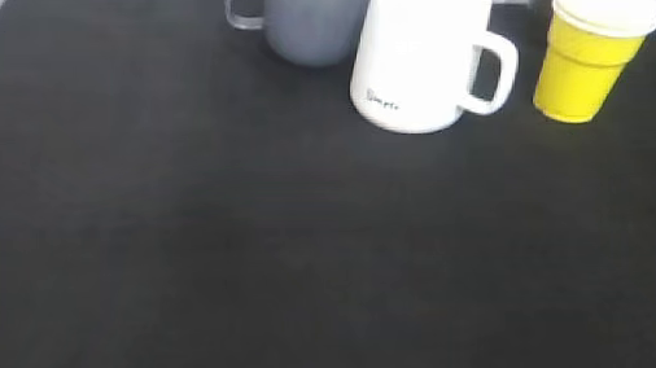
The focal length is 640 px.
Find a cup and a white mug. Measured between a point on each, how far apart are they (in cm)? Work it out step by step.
Cup: pixel (599, 27), depth ≈ 42.7 cm
White mug: pixel (424, 38), depth ≈ 42.0 cm
Offset in the image plane ≈ 11.8 cm
Depth offset = 42.7 − 42.0 = 0.7 cm
Distance = √(offset in the image plane² + depth offset²) = √(11.8² + 0.7²) = 11.8 cm
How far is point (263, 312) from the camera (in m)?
0.350
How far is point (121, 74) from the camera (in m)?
0.510
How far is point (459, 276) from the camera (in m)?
0.371
